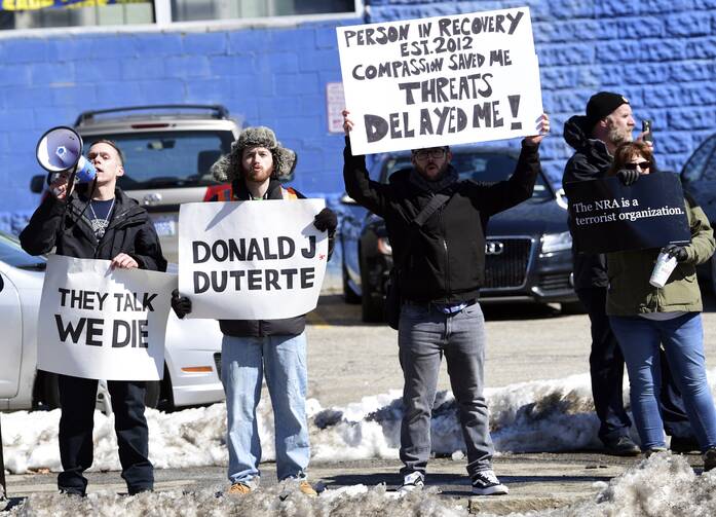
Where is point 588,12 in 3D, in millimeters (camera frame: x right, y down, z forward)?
(2893, -3087, 36125)

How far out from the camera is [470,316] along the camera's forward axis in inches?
526

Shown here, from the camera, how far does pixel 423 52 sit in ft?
44.9

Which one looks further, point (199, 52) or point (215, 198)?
point (199, 52)

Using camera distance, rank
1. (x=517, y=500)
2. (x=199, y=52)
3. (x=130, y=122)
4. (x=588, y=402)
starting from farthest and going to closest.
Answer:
(x=199, y=52) > (x=130, y=122) > (x=588, y=402) > (x=517, y=500)

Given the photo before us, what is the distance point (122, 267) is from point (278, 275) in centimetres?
79

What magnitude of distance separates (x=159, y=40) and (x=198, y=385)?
18.1m

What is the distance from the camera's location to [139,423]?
42.8ft

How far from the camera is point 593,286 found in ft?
50.2

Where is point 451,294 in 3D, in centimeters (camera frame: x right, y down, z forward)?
(43, 17, 1319)

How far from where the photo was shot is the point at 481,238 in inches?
529

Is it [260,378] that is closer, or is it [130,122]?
[260,378]

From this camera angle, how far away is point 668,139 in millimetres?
36219

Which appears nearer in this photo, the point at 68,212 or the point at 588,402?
the point at 68,212

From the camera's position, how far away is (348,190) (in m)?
13.4

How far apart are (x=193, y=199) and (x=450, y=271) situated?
39.3 feet

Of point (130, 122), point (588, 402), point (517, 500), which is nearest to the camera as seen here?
point (517, 500)

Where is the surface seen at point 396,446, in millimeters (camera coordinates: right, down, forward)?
(213, 1055, 16125)

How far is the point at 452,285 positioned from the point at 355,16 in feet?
76.7

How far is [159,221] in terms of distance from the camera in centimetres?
2439

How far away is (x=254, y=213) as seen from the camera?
524 inches

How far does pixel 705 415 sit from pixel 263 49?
75.5 ft

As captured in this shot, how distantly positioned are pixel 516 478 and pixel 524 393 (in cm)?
265
